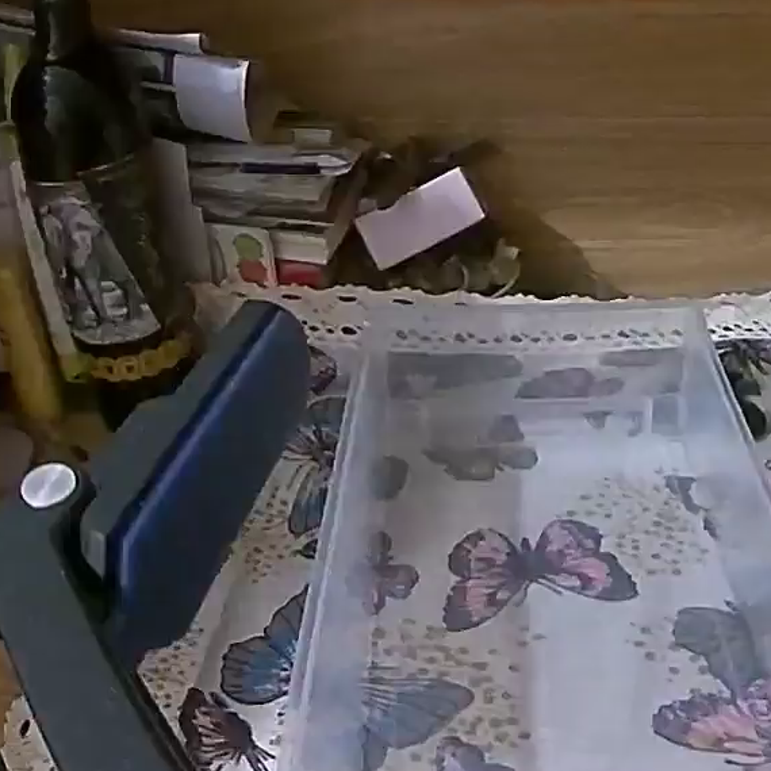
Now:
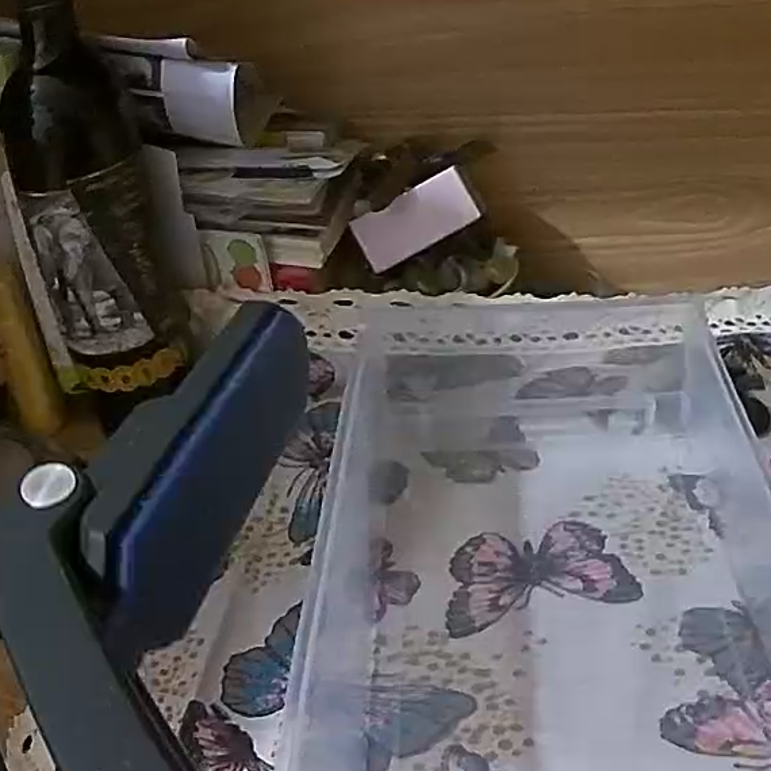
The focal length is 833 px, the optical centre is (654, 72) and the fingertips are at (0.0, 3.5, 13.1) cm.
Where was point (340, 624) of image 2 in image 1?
[341, 618]
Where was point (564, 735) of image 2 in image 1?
[560, 728]
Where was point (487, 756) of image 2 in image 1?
[483, 748]
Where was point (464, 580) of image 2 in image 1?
[462, 576]
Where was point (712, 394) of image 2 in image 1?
[709, 397]
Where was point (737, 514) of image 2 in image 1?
[733, 516]
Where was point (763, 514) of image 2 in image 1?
[758, 517]
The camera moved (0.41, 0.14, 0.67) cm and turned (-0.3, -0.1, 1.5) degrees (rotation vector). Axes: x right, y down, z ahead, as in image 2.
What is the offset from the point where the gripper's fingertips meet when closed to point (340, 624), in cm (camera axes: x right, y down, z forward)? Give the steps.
Same point in image 1: (341, 618)
Lens distortion: too large to triangulate
Depth by eye ≈ 23.7 cm
Right of the camera ≈ -11.4 cm
Down from the camera ≈ 20.0 cm
From the fingertips = (right, down, depth) − fingertips = (-11.4, 20.0, 23.7) − (0.0, 3.5, 13.1) = (-11.4, 16.5, 10.6) cm
Between the fingers? no
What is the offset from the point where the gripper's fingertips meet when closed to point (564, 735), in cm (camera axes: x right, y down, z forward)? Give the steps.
Same point in image 1: (560, 728)
Lens distortion: too large to triangulate
Depth by eye ≈ 21.9 cm
Right of the camera ≈ -3.1 cm
Down from the camera ≈ 23.0 cm
From the fingertips = (right, down, depth) − fingertips = (-3.1, 23.0, 21.9) − (0.0, 3.5, 13.1) = (-3.1, 19.5, 8.8) cm
Between the fingers? no
